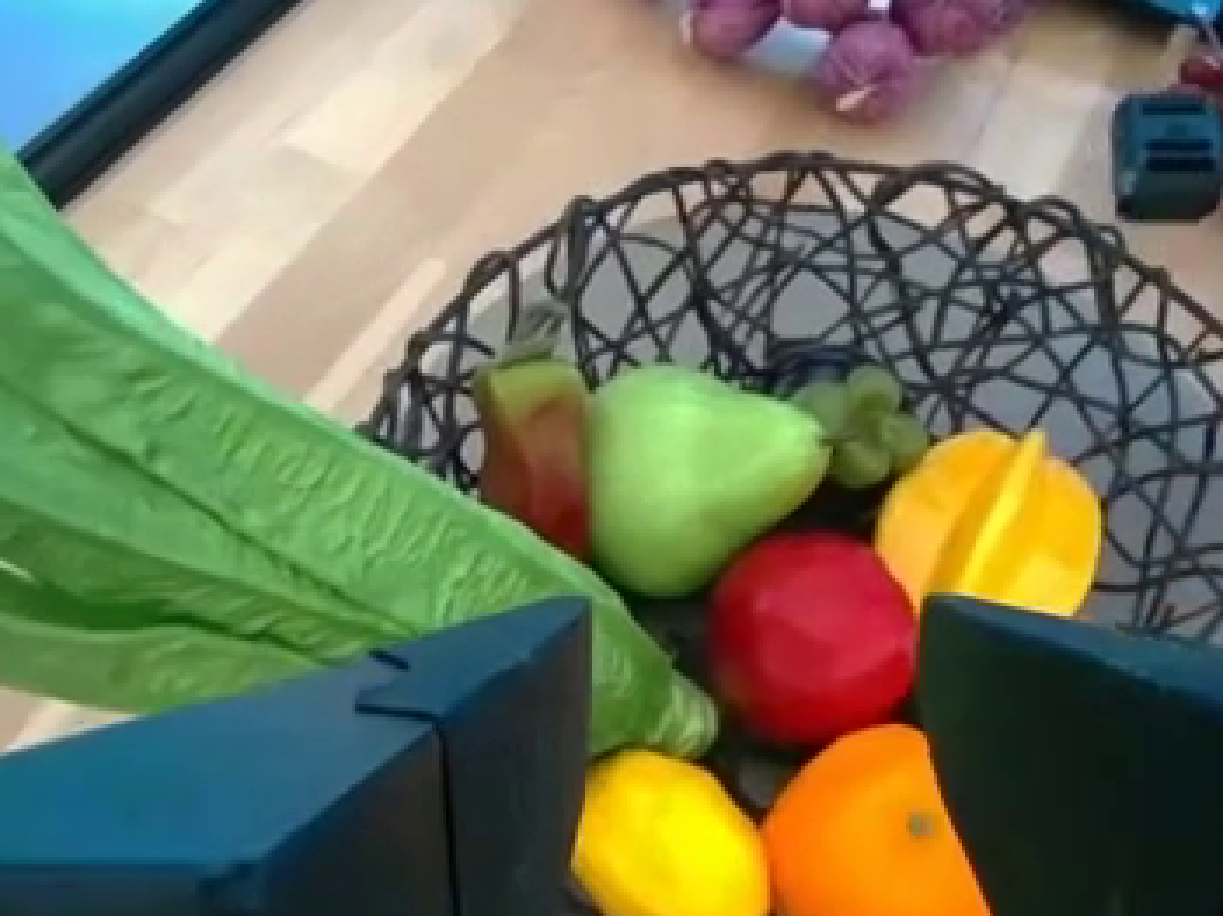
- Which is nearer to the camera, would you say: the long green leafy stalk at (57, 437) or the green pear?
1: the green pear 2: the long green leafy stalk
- 2
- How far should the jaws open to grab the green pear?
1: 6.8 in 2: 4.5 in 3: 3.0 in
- 3
